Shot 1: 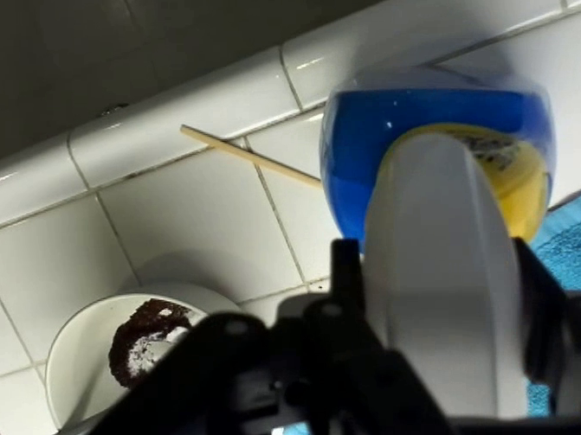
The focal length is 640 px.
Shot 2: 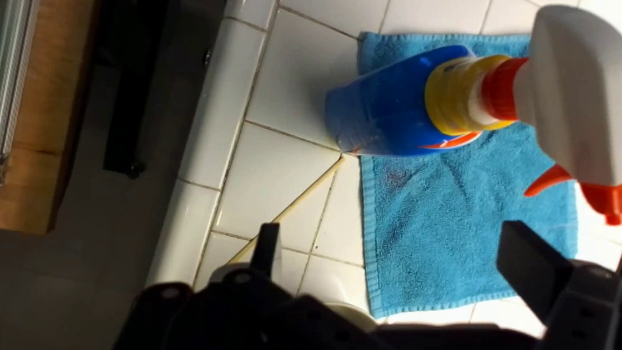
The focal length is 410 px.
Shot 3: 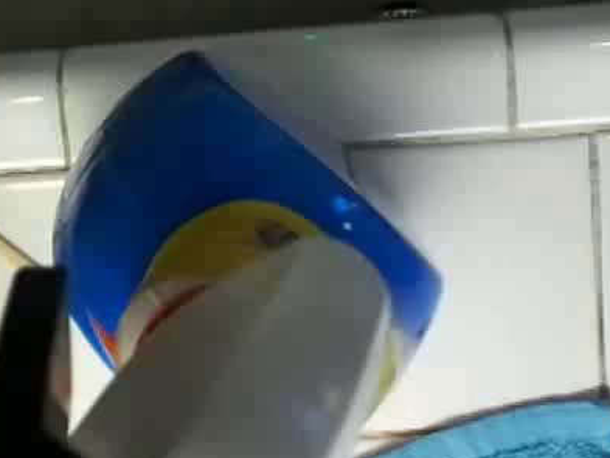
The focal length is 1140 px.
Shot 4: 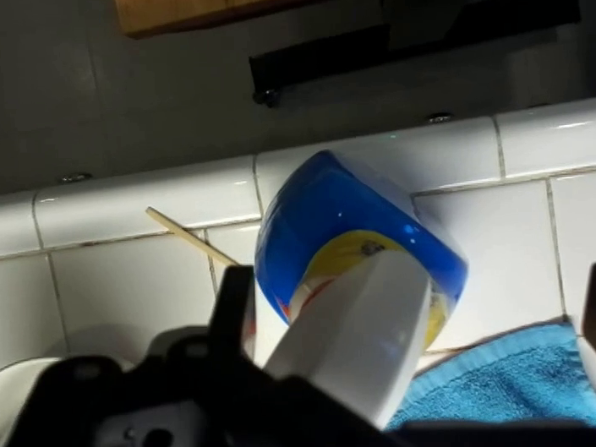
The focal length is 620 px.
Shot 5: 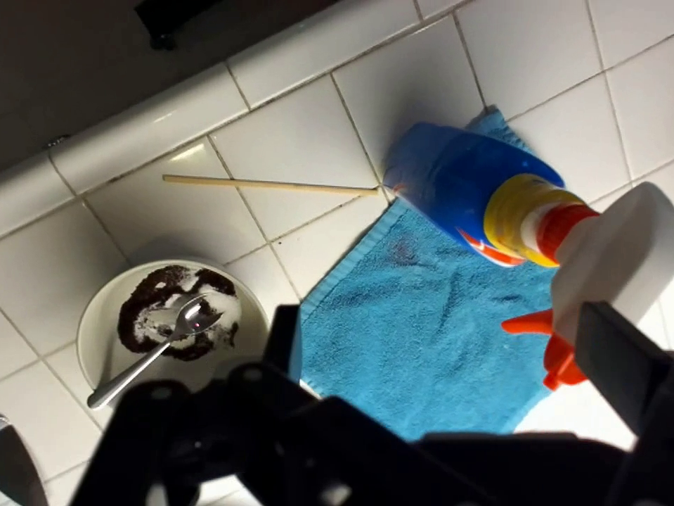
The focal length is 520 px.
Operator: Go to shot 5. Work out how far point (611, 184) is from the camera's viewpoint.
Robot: 495 mm
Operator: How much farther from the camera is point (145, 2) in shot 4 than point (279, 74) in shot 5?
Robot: 138 mm
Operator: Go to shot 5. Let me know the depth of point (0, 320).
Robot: 444 mm
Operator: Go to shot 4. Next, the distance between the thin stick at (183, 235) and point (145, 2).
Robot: 255 mm
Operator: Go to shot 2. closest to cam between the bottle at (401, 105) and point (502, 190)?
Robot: The bottle at (401, 105)
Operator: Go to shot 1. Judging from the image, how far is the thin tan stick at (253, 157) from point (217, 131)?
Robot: 28 mm
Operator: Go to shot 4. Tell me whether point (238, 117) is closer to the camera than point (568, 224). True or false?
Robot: False
